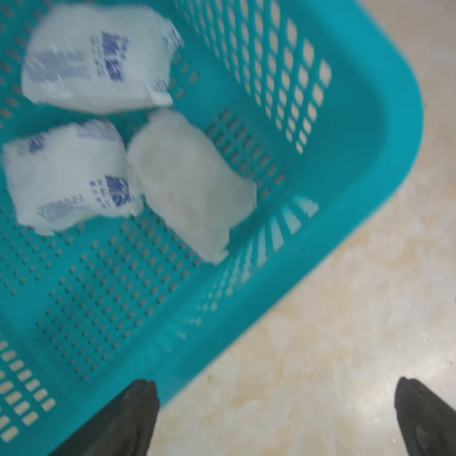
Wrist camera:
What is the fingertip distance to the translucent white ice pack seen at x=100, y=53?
7.8 in
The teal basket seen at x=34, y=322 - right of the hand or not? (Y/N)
N
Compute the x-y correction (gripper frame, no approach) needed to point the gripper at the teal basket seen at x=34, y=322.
left by 8.2 in / down by 3.0 in
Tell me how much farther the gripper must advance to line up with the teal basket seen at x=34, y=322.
4.3 in
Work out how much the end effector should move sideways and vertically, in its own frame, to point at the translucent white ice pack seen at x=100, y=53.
left by 4.0 in / up by 4.5 in
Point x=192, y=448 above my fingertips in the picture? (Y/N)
N
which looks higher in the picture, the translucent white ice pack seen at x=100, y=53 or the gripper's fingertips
the translucent white ice pack seen at x=100, y=53
